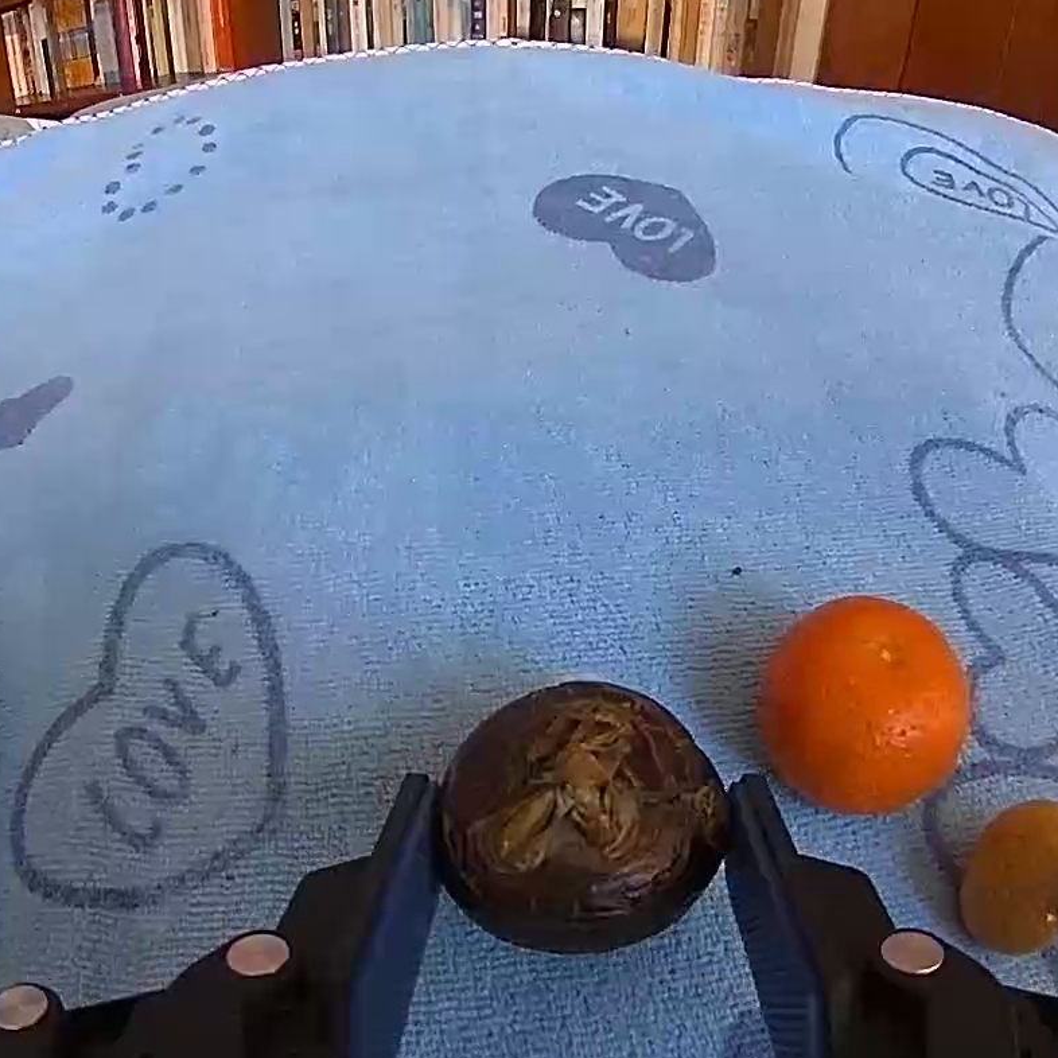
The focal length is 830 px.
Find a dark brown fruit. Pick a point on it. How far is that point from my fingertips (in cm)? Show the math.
Where the fingertips would meet: at (577, 807), depth ≈ 13.1 cm
Dark brown fruit: at (584, 815), depth ≈ 10.5 cm
Forward = object depth - fingertip depth = 10.5 - 13.1 = -2.6 cm
Right of the fingertips ≈ 0.1 cm
Down from the fingertips ≈ -0.6 cm
Straight-line distance = √(forward² + right² + down²) = √((-2.6)² + 0.1² + (-0.6)²) = 2.7 cm
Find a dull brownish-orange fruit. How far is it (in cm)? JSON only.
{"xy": [1029, 875], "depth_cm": 11.8}
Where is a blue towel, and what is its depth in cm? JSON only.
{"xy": [454, 357], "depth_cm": 21.9}
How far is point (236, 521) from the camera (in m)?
0.177
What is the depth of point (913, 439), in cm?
21.0
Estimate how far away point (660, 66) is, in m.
0.356
